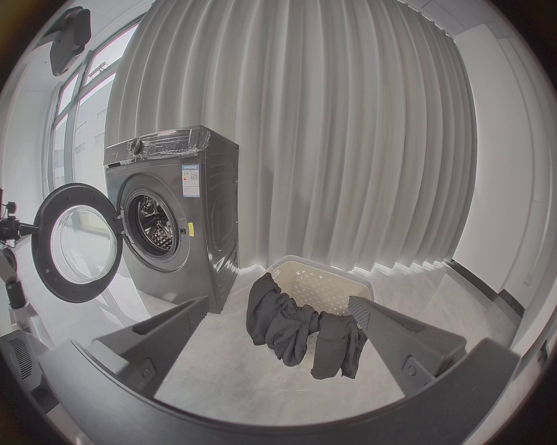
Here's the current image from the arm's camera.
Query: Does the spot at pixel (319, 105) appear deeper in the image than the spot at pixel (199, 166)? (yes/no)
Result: yes
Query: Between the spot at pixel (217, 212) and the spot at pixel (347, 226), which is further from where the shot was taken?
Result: the spot at pixel (347, 226)
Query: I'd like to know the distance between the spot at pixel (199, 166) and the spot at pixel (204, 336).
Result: 71.3 centimeters
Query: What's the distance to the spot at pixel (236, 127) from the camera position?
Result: 77.9 centimeters
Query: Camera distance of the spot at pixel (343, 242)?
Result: 100.8 centimeters
